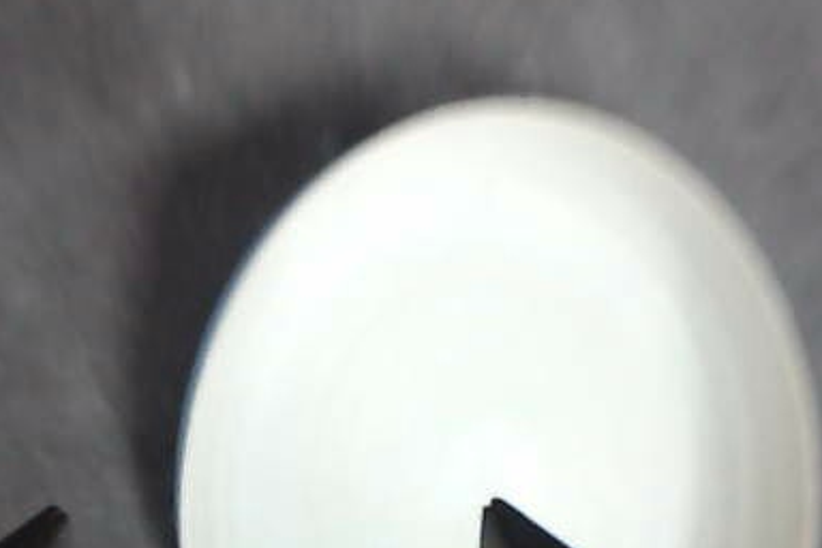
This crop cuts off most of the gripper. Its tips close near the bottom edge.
Going 0.075 m along the direction the fingers point: short of the white plate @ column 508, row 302 still?
a) Yes b) No

a)

Align with the white plate: left or right?
a) right b) left

a)

